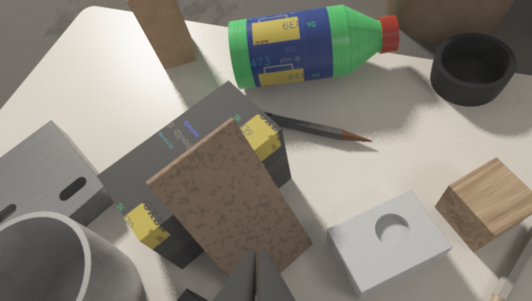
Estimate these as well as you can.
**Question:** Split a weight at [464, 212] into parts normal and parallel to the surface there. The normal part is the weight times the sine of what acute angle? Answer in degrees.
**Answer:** 0

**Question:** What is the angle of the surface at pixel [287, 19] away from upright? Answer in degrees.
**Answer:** 83

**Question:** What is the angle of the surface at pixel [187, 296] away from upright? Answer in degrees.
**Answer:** 90

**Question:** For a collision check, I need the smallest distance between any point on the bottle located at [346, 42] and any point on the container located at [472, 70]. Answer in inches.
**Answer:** 1

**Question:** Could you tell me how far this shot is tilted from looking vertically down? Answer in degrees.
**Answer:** 31

